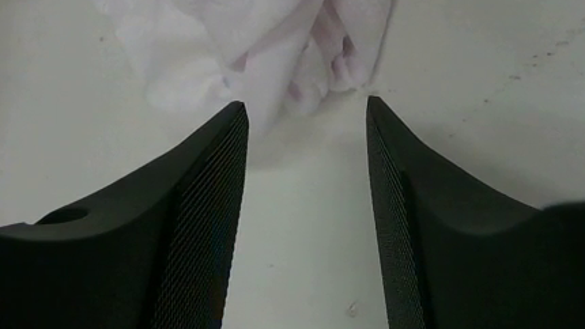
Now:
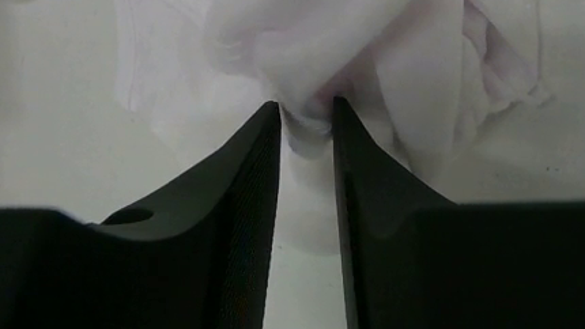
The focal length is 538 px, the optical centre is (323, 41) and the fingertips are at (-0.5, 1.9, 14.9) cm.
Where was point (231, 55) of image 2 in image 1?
[188, 4]
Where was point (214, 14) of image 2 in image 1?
out of view
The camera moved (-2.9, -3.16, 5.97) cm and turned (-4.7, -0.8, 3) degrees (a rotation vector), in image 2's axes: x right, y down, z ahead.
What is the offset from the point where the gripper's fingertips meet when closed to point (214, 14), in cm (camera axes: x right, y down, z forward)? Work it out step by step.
Same point in image 1: out of view, so can't triangulate
Depth ≈ 19.3 cm
Right of the camera = (x - centre x) * depth / focal length = (214 - 323) * 19.3 / 538 = -3.9 cm
Down from the camera = (y - centre y) * depth / focal length = (14 - 41) * 19.3 / 538 = -1.0 cm
Offset = (right, down, depth) - fingertips = (-3.9, -1.0, 19.3) - (-0.5, 1.9, 14.9) = (-3.4, -2.9, 4.4) cm
Is that point where the fingertips would close? no
